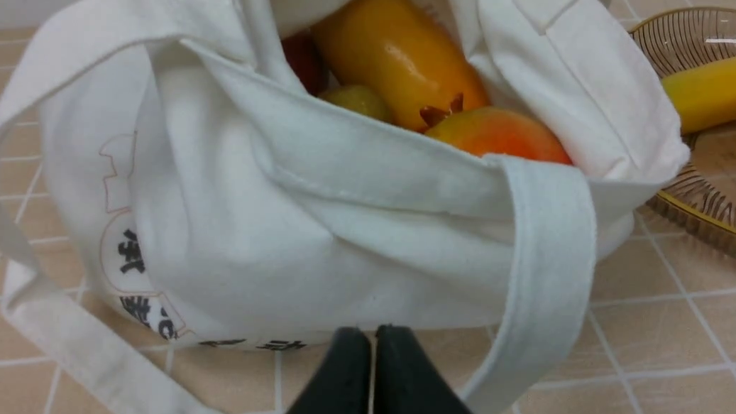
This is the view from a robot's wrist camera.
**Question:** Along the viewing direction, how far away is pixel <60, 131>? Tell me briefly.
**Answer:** Maybe 26 cm.

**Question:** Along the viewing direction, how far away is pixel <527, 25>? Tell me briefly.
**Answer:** Maybe 27 cm.

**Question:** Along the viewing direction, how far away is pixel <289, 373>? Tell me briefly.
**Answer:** Maybe 28 cm.

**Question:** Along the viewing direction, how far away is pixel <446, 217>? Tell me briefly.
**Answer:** Maybe 20 cm.

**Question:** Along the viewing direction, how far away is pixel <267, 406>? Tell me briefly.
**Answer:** Maybe 26 cm.

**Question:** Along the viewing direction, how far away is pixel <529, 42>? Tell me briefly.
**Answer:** Maybe 27 cm.

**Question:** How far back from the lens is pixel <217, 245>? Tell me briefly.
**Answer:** Close to 20 cm.

